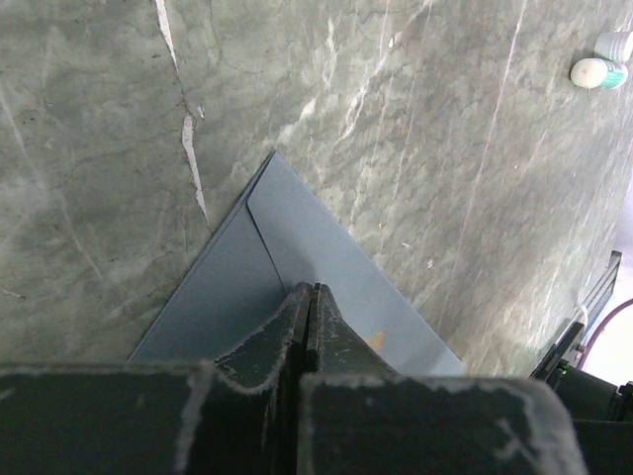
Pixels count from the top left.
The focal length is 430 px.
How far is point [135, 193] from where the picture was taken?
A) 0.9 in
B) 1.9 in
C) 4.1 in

C)

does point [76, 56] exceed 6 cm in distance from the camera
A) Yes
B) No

A)

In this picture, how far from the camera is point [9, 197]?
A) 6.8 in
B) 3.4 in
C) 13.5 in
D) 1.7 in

B)

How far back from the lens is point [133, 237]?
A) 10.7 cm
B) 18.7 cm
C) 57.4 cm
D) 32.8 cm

A)

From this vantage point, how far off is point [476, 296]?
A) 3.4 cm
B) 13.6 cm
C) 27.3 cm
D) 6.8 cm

C)

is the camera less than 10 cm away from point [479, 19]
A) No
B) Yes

A)

